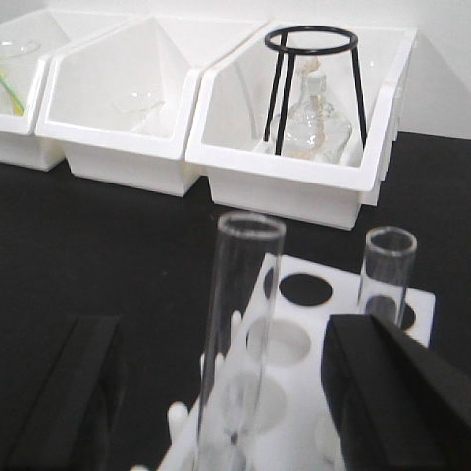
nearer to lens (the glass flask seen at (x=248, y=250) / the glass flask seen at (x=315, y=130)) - the glass flask seen at (x=248, y=250)
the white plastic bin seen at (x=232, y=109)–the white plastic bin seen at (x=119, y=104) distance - 16 cm
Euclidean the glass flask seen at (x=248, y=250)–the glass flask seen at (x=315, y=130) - 37 cm
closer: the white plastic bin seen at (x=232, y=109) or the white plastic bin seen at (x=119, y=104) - the white plastic bin seen at (x=232, y=109)
